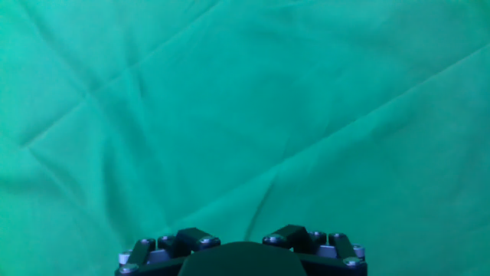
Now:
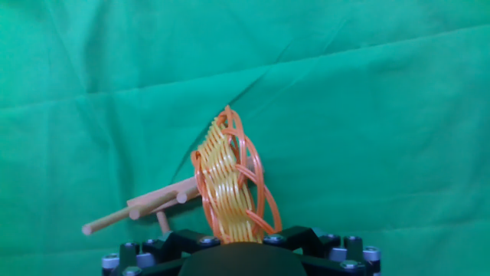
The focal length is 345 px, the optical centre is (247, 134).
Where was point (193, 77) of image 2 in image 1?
[213, 199]
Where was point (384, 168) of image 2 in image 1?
[428, 222]
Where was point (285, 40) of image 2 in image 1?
[283, 136]
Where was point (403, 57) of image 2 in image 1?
[401, 113]
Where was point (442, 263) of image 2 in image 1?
out of view
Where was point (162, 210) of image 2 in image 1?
out of view
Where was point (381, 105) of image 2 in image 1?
[400, 165]
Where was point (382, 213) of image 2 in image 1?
[443, 265]
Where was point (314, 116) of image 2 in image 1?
[340, 196]
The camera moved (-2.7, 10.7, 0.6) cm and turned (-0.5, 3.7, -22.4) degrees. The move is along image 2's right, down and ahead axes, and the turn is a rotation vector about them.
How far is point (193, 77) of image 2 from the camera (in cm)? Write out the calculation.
Match in image 1: (213, 199)
Lens distortion: small
Without the rotation = (213, 199) rotated by (0.5, -3.7, 22.4) degrees = (169, 174)
Parallax in y = 174 - 77 = 97 px
Pixels from centre = 174 - 134 = 40 px
Depth = (focal length * move down - pixels from centre * move ahead) / parallax = (345 * 10.7 - 40 * 0.6) / 97 = (3691.5 - 24) / 97 = 3667.5 / 97 = 37.8 cm
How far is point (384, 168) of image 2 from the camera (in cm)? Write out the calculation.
Match in image 1: (428, 222)
Lens distortion: small
Without the rotation = (428, 222) rotated by (0.5, -3.7, 22.4) degrees = (356, 273)
Parallax in y = 273 - 168 = 105 px
Pixels from centre = 273 - 134 = 139 px
Depth = (focal length * move down - pixels from centre * move ahead) / parallax = (345 * 10.7 - 139 * 0.6) / 105 = (3691.5 - 83.4) / 105 = 3608.1 / 105 = 34.4 cm
